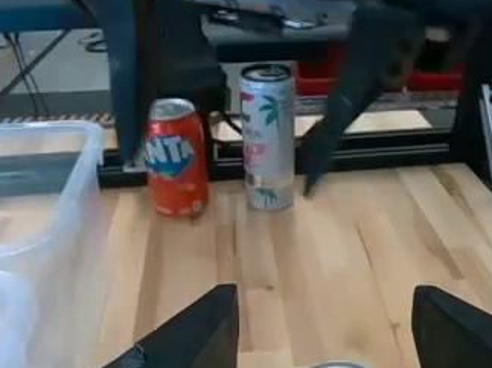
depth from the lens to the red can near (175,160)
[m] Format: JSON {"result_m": 0.51}
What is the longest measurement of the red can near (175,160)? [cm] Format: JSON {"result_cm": 13}
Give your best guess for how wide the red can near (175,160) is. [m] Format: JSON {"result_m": 0.06}
